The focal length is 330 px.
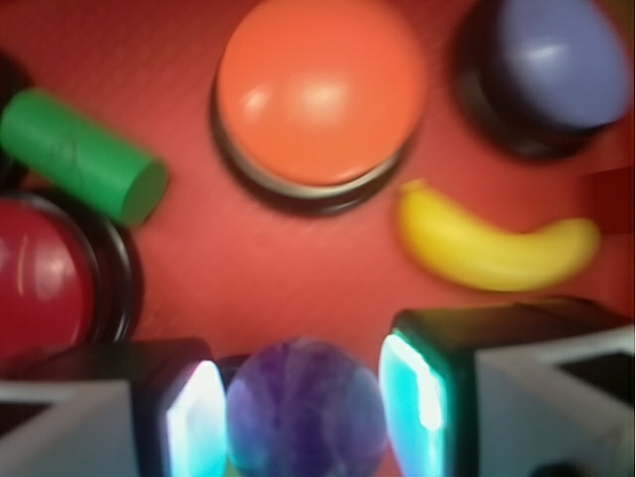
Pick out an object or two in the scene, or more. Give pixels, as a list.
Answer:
- small dark purple speckled ball (303,409)

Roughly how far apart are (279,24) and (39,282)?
123 mm

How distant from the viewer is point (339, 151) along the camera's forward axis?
0.370 ft

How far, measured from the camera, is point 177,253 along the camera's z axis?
0.142 metres

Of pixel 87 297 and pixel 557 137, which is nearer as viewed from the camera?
pixel 87 297

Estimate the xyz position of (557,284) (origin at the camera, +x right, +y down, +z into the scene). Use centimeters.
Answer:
(12.5, 2.0, 15.2)

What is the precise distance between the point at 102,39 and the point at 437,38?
15.8 cm

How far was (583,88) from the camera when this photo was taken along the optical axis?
12.1 cm

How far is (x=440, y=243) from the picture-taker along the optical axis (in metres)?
0.129

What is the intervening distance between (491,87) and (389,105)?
5.6cm

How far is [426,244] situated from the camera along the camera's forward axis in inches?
5.21

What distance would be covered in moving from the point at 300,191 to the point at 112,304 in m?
0.085

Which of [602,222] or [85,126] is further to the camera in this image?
[602,222]

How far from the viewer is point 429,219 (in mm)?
130

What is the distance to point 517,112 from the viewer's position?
0.430 feet

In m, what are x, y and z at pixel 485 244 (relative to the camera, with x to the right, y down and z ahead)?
(0.072, 0.001, 0.127)

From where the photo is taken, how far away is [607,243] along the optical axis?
0.154 metres
